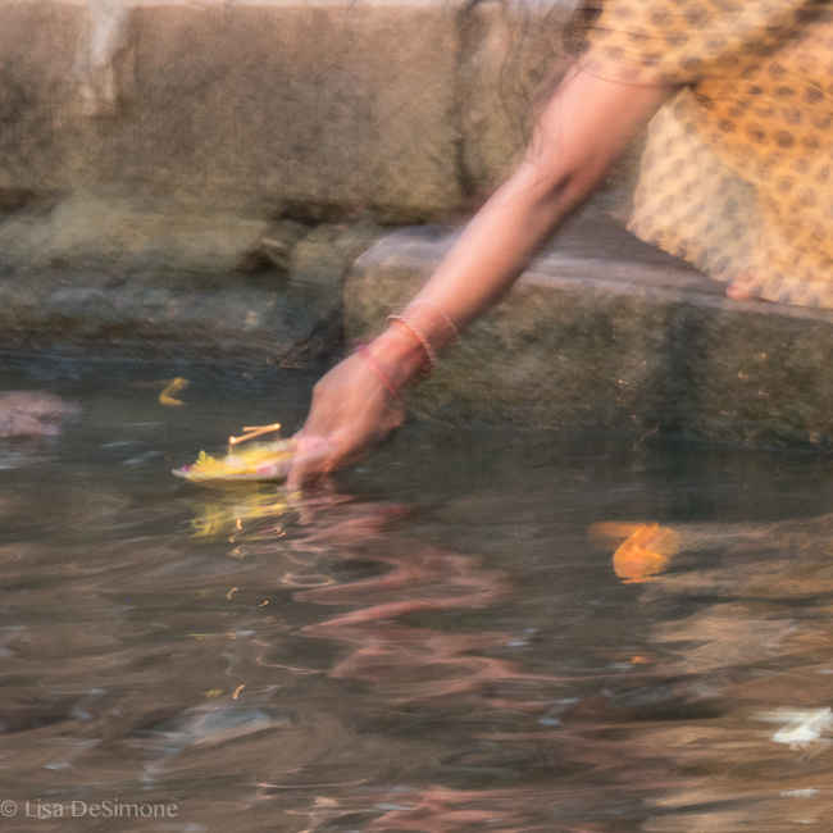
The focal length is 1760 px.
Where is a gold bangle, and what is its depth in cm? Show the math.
Location: (419, 338)
Edges: (397, 315), (436, 368)
Span in the image = sqrt((436 - 397)**2 + (368 - 315)**2) = 66 px
Physical span ~ 5.7 cm
Distance from the camera = focal length * physical span / span in the image = 1760 * 5.7 / 66 = 152.0 cm
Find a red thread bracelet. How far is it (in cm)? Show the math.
Location: (377, 371)
Edges: (359, 345), (397, 397)
Span in the image = sqrt((397 - 359)**2 + (397 - 345)**2) = 64 px
Physical span ~ 5.8 cm
Distance from the camera = focal length * physical span / span in the image = 1760 * 5.8 / 64 = 159.5 cm
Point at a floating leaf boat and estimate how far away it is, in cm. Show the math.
Location: (244, 461)
Edges: (176, 476), (294, 450)
Span in the image = sqrt((294 - 176)**2 + (476 - 450)**2) = 121 px
Physical span ~ 13.5 cm
Distance from the camera = focal length * physical span / span in the image = 1760 * 13.5 / 121 = 196.4 cm
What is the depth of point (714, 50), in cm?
136.5
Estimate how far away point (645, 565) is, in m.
1.70
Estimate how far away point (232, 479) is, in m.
1.95
